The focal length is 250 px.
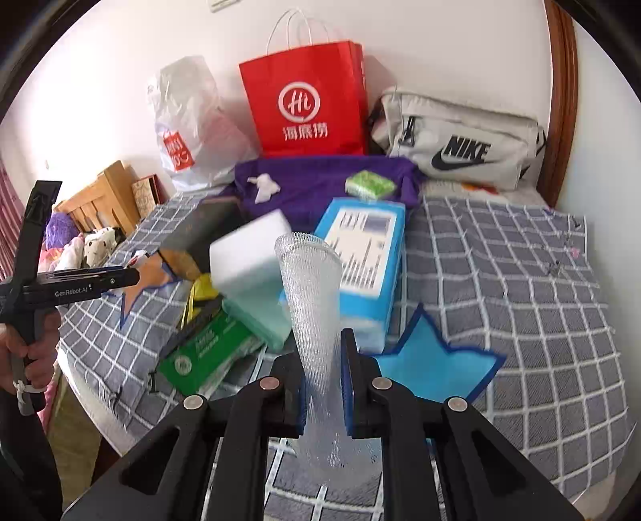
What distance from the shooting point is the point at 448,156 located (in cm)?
37.7

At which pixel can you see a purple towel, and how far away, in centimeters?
(321, 180), 44.3 centimeters

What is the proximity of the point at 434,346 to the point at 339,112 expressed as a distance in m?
0.425

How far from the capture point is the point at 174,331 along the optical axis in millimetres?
253

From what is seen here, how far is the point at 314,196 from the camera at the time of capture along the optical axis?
0.410 m

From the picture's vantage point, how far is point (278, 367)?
0.087 meters

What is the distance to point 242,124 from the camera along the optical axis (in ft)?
1.788

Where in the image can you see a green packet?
(208, 357)

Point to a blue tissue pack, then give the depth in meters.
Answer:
(365, 257), 0.218 meters

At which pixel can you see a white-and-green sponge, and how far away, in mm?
[252, 277], 211 mm

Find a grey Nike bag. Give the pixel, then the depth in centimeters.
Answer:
[461, 148], 36.0 centimeters

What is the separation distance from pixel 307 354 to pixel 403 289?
175 mm

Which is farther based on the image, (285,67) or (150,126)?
(150,126)

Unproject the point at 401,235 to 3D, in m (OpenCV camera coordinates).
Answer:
(0.076, -0.038, 0.240)

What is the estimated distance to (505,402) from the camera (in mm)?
149

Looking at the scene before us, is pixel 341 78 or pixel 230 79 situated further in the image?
pixel 230 79

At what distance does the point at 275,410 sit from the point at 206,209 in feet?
1.080

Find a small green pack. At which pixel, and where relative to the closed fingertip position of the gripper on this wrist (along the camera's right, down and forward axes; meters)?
(369, 184), offset (0.067, -0.176, 0.242)

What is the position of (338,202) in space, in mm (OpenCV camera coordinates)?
(15, -83, 285)

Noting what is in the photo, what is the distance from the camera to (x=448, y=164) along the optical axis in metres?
0.388

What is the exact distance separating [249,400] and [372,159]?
1.523ft

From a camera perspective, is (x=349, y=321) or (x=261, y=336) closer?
(x=349, y=321)

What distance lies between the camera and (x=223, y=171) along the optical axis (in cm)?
48.7
